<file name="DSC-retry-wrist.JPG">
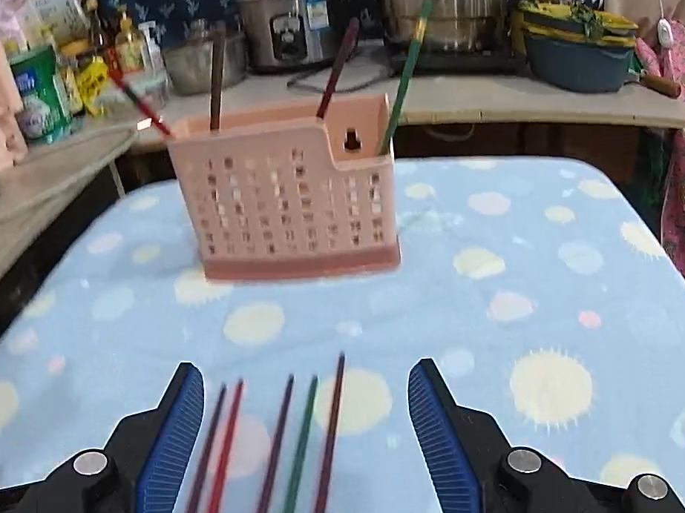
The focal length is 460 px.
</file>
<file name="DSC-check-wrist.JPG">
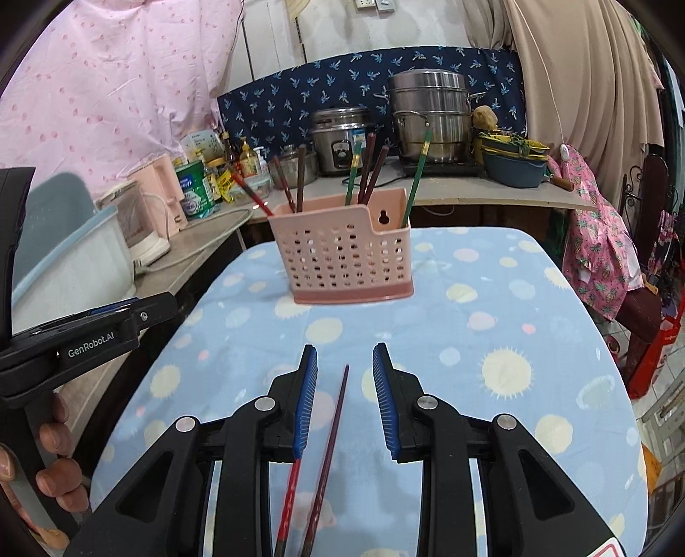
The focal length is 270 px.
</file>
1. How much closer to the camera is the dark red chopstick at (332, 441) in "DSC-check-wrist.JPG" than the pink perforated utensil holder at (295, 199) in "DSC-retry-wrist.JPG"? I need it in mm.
148mm
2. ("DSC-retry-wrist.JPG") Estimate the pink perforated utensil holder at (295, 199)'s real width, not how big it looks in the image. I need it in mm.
182mm
